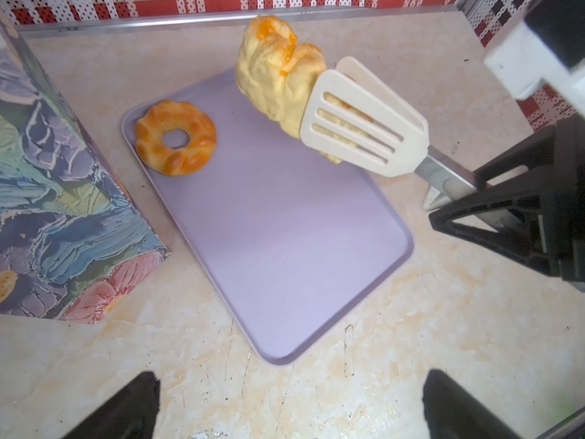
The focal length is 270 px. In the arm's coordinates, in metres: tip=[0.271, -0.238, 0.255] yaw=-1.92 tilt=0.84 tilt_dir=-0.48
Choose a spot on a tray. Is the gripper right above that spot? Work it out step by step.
Tray: at (275, 252)
Going straight down, the gripper lands at: (256, 358)
Gap right in the picture: about 0.019 m
Gap up in the picture: about 0.120 m
Picture right, in the arm's axes = (cos(yaw), sin(yaw)) = (cos(-1.92), sin(-1.92)) = (-0.342, -0.940)
Picture up, in the arm's axes = (-sin(yaw), cos(yaw)) = (0.940, -0.342)
Move = gap right * picture right + gap up * picture up = 0.019 * (-0.342, -0.940) + 0.120 * (0.940, -0.342) = (0.106, -0.059) m
Target = tip + move = (0.271, -0.238) + (0.106, -0.059) = (0.377, -0.297) m
Length of the move = sqrt(0.106^2 + (-0.059)^2) = 0.121 m
Lined up (within 0.02 m)? 0.121 >= 0.02, so no
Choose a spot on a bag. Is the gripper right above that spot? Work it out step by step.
Bag: at (2, 181)
Going straight down, the gripper lands at: (256, 358)
Gap right in the picture: about -0.140 m
Gap up in the picture: about 0.085 m
Picture right, in the arm's axes = (cos(yaw), sin(yaw)) = (cos(-1.92), sin(-1.92)) = (-0.342, -0.940)
Picture up, in the arm's axes = (-sin(yaw), cos(yaw)) = (0.940, -0.342)
Move = gap right * picture right + gap up * picture up = -0.140 * (-0.342, -0.940) + 0.085 * (0.940, -0.342) = (0.128, 0.103) m
Target = tip + move = (0.271, -0.238) + (0.128, 0.103) = (0.399, -0.135) m
Length of the move = sqrt(0.128^2 + 0.103^2) = 0.164 m
Lined up (within 0.02 m)? 0.164 >= 0.02, so no
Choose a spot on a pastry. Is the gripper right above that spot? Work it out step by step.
Pastry: at (275, 76)
Going straight down, the gripper lands at: (256, 358)
Gap right in the picture: about -0.003 m
Gap up in the picture: about 0.173 m
Picture right, in the arm's axes = (cos(yaw), sin(yaw)) = (cos(-1.92), sin(-1.92)) = (-0.342, -0.940)
Picture up, in the arm's axes = (-sin(yaw), cos(yaw)) = (0.940, -0.342)
Move = gap right * picture right + gap up * picture up = -0.003 * (-0.342, -0.940) + 0.173 * (0.940, -0.342) = (0.164, -0.056) m
Target = tip + move = (0.271, -0.238) + (0.164, -0.056) = (0.435, -0.294) m
Length of the move = sqrt(0.164^2 + (-0.056)^2) = 0.173 m
Lined up (within 0.02 m)? 0.173 >= 0.02, so no
